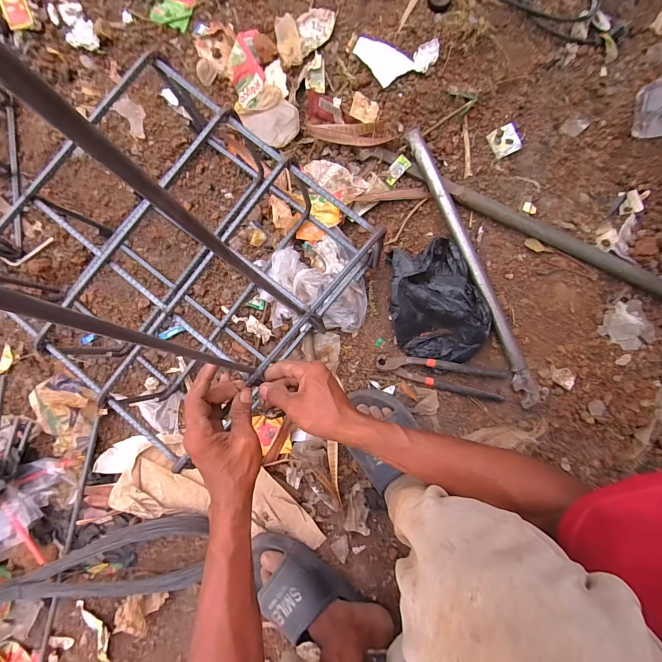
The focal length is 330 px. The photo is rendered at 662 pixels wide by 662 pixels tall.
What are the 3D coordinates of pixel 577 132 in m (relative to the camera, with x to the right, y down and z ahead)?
(0.448, -0.358, 0.601)

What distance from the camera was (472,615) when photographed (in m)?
0.14

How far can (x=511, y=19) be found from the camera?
0.63m

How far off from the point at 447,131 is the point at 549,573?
65.6 centimetres

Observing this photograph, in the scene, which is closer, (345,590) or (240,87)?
(345,590)

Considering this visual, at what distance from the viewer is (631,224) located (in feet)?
1.93

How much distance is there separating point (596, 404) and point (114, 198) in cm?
89.5

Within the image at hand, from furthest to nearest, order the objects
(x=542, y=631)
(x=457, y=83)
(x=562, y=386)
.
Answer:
(x=457, y=83) > (x=562, y=386) > (x=542, y=631)

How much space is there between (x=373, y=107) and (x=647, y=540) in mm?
684

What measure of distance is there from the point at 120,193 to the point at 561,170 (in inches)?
30.70

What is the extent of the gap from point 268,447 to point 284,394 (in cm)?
22.5

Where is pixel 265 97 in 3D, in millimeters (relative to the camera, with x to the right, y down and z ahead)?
(-113, -411, 618)

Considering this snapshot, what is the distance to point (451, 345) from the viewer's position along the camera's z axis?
0.56 metres

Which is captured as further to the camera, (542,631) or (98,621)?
(98,621)

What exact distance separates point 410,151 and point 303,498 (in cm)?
63.3

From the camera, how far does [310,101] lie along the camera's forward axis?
0.59 m

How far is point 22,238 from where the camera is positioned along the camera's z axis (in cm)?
60.2

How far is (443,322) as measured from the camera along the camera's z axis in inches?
22.27

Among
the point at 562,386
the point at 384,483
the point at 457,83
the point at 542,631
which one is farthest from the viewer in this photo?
the point at 457,83

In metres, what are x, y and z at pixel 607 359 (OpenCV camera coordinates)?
(0.478, 0.050, 0.553)

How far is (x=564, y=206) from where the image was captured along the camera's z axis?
0.59 m

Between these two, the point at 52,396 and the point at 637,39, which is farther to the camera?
the point at 637,39

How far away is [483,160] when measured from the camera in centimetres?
60.4
